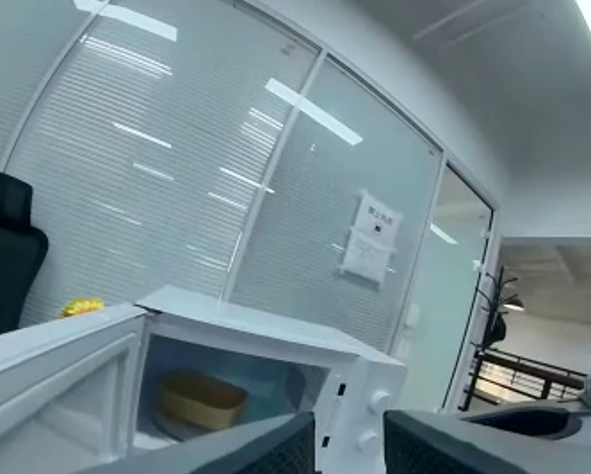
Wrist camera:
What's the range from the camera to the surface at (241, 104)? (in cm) 124.5
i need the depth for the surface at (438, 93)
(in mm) 1833
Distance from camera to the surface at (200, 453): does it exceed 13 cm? no
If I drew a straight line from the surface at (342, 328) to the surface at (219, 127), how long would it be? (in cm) 117.9
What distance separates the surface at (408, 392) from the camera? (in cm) 164.8
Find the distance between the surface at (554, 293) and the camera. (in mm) 3055
